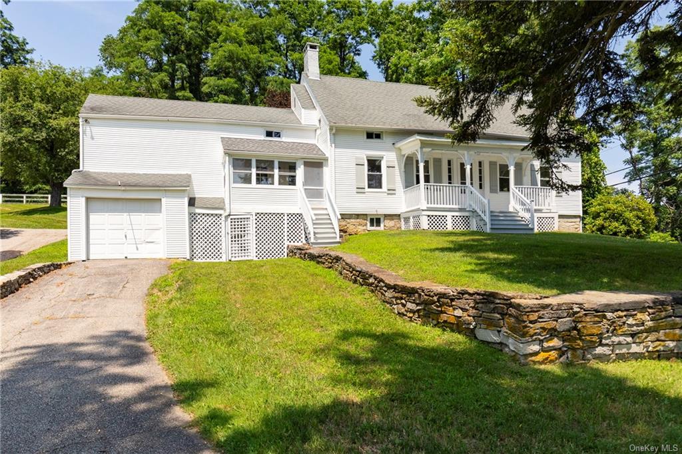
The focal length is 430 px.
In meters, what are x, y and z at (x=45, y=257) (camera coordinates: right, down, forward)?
(-9.48, 0.97, 13.77)

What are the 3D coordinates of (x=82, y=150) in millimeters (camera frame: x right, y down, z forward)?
(-9602, -2862, 15961)

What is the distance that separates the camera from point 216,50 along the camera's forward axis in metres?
32.1

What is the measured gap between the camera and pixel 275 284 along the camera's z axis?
372 inches

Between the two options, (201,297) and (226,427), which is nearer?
(226,427)

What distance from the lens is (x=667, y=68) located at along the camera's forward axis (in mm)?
8852

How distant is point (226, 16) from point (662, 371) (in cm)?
3628

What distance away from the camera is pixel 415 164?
1877cm

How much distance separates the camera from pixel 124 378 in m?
4.95

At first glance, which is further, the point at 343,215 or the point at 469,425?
the point at 343,215

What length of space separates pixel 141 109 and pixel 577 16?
1564 centimetres

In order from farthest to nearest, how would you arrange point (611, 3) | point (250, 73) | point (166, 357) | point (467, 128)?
1. point (250, 73)
2. point (467, 128)
3. point (611, 3)
4. point (166, 357)

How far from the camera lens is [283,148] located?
1705cm

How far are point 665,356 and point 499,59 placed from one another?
20.1 feet

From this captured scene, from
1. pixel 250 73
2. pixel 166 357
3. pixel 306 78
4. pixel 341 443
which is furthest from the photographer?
pixel 250 73

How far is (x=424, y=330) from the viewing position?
6.67 meters

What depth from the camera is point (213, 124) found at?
57.1ft

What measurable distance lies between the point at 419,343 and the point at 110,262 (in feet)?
36.3

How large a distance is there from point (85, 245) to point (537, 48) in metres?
14.0

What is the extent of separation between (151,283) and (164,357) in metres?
5.24

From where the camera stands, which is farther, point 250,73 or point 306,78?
point 250,73

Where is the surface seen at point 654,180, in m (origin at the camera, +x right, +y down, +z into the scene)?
(22.68, -3.35, 31.05)

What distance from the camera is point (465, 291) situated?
6402 millimetres
